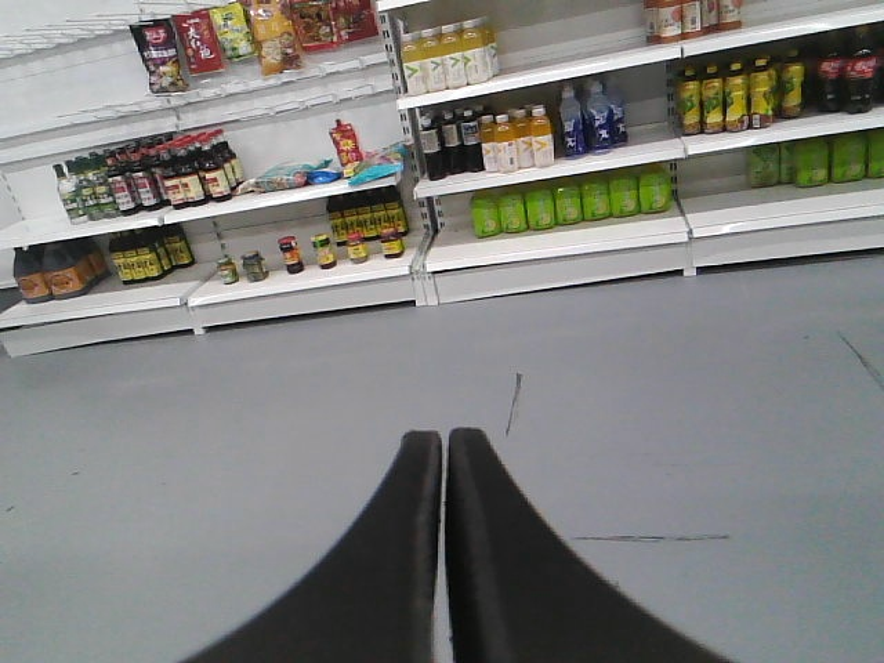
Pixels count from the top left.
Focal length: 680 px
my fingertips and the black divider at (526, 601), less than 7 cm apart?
Yes.
